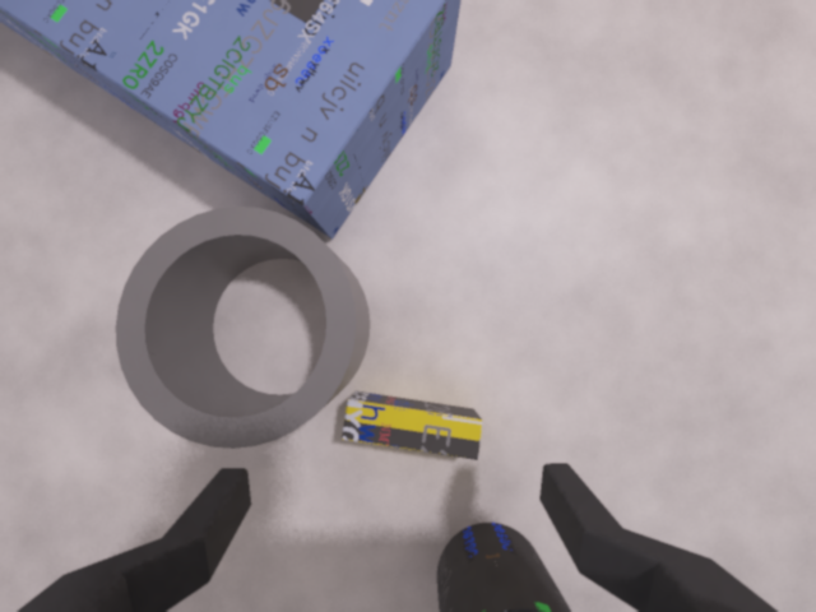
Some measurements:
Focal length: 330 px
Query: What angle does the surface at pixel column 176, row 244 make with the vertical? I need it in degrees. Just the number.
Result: 90
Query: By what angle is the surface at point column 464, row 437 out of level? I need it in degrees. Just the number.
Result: 0
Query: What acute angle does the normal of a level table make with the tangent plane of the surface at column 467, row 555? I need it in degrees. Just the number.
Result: 1
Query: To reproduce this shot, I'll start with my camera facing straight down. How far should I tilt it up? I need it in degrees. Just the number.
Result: 4
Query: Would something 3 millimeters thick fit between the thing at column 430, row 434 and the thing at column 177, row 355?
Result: Yes
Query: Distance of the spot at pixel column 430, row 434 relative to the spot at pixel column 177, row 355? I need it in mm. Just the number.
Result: 123
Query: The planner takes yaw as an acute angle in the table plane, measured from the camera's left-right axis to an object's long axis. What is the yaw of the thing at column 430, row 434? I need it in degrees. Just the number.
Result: 8
